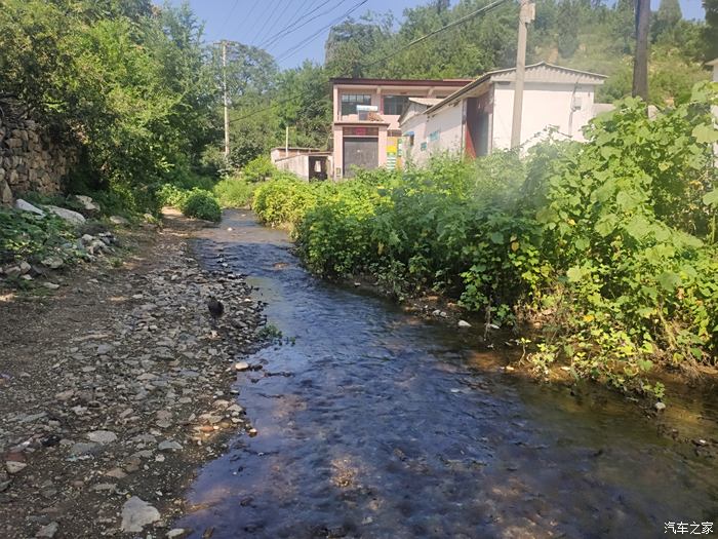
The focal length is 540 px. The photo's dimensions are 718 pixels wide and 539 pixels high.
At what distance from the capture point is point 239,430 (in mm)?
4492

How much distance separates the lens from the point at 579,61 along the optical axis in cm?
4666

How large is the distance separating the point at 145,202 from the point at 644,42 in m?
15.0

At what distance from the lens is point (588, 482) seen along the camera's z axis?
3906 millimetres

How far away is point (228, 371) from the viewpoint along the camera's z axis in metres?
5.79

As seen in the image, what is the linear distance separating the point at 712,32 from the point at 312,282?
31.6m

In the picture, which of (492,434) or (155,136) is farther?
(155,136)

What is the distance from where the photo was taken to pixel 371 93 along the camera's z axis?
43188 millimetres

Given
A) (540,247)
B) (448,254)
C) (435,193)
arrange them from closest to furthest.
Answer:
(540,247) → (448,254) → (435,193)

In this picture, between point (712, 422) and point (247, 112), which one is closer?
point (712, 422)

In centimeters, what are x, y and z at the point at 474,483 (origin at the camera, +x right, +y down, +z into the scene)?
(83, 153, 385)

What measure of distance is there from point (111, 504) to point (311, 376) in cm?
272

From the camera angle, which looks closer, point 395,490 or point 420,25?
point 395,490

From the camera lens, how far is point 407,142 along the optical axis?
34375 mm

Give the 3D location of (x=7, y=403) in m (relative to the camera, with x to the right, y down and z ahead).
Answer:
(-2.77, 1.06, 4.24)

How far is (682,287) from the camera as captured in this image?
5590mm

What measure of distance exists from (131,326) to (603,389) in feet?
17.5

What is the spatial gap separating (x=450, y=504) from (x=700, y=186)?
16.9ft

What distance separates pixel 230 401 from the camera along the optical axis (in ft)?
16.4

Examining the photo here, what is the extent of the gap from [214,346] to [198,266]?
563cm

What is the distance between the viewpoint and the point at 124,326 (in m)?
6.43

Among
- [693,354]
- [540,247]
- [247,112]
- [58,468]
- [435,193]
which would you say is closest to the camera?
[58,468]

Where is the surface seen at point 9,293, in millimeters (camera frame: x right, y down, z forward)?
(-4288, 290, 6602)
